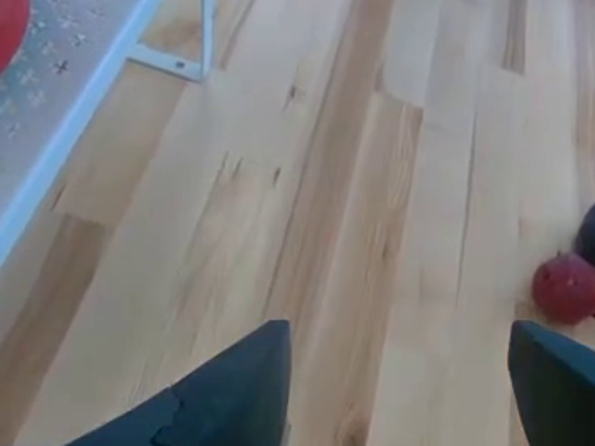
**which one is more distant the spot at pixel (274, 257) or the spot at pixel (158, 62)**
Farther: the spot at pixel (158, 62)

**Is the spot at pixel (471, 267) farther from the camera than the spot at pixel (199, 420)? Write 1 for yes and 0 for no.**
1

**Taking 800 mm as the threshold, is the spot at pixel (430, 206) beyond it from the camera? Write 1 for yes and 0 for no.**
0

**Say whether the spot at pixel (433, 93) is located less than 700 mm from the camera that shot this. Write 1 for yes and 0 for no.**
1

